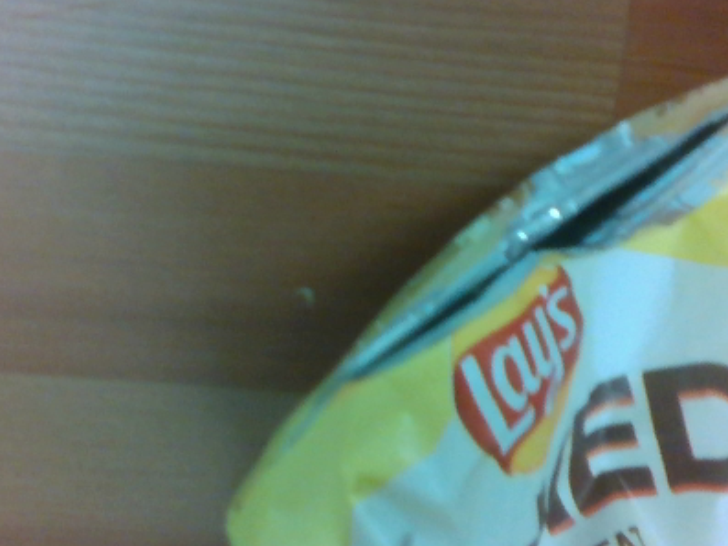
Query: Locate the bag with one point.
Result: (580, 433)
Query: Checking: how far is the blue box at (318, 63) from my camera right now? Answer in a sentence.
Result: No blue box in view, so I can't say.
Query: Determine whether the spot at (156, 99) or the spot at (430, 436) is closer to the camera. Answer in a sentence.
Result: The nearer to the camera, of the spot at (156, 99) and the spot at (430, 436), is the spot at (430, 436).
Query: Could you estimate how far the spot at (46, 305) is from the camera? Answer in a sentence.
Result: The spot at (46, 305) appears at a camera distance of 7.9 in.
